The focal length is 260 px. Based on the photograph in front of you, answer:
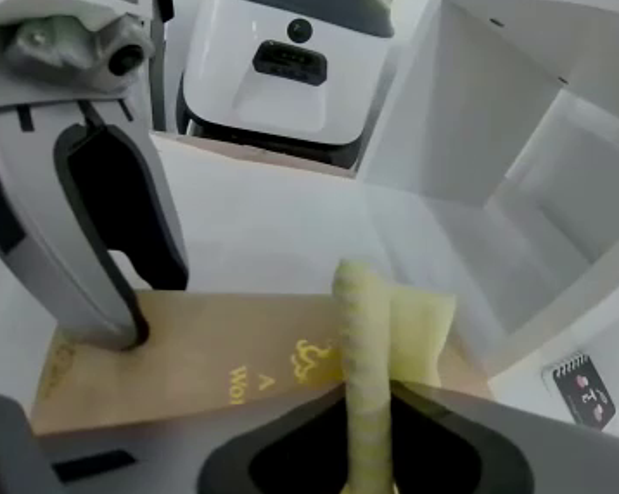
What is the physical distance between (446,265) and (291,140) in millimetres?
549

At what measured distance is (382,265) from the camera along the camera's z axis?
244mm

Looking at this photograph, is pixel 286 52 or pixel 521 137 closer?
pixel 521 137

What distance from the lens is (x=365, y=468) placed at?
82 millimetres

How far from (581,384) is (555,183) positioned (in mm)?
275

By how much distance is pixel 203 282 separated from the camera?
0.198 m

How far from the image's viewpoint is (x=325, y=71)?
55.5 centimetres

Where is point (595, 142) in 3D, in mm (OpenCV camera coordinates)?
(363, -149, 198)

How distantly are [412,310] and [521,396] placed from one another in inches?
6.70

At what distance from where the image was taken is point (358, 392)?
0.264ft

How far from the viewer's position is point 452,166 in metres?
0.317

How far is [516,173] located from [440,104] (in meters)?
0.194

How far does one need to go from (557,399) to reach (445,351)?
16.2 centimetres

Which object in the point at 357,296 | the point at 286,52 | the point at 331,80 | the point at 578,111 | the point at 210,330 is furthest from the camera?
the point at 331,80

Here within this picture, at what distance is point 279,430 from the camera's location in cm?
6.7

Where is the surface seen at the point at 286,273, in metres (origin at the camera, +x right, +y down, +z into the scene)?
(-0.020, 0.022, 0.217)

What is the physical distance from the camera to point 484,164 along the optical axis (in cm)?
31.3

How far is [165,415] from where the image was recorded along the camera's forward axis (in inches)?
3.54

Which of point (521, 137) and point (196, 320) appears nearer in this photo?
point (196, 320)

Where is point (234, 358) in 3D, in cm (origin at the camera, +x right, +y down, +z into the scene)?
(-3.5, 5.0, 11.4)

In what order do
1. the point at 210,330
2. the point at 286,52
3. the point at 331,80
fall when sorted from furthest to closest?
the point at 331,80, the point at 286,52, the point at 210,330

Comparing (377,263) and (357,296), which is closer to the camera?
(357,296)

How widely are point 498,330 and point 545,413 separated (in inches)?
3.49
